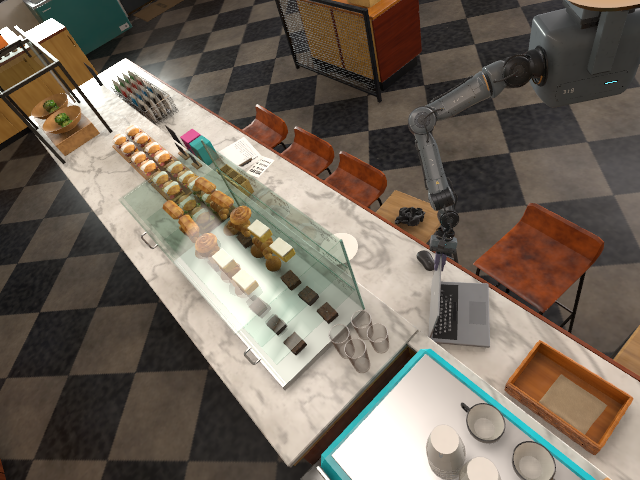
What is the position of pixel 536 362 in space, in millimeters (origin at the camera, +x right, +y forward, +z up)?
(781, 1560, -442)

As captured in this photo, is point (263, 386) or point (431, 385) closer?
point (431, 385)

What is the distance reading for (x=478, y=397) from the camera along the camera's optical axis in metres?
1.19

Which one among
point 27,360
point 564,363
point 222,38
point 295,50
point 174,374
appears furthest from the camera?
point 222,38

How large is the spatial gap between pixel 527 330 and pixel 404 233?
682 millimetres

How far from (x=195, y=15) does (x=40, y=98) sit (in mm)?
2652

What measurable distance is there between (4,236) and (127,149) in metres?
2.69

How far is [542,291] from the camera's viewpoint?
188.8cm

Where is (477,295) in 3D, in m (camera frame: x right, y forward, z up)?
(0.641, 1.761, -0.226)

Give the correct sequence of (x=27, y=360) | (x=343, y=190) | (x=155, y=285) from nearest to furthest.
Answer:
1. (x=155, y=285)
2. (x=343, y=190)
3. (x=27, y=360)

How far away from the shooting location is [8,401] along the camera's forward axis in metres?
3.14

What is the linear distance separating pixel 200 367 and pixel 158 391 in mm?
313

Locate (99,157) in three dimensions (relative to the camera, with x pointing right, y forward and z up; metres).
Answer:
(-1.457, 2.857, 0.545)

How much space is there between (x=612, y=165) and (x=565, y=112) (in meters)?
0.68

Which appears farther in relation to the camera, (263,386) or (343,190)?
(343,190)

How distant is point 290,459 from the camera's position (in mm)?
1424

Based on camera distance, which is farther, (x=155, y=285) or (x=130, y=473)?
(x=130, y=473)

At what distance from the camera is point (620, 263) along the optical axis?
2.66m

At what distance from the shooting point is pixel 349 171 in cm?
261.3

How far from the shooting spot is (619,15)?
1255mm

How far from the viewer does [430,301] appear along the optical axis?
179.2 centimetres

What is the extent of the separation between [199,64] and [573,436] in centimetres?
573.7

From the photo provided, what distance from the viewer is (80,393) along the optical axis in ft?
9.96
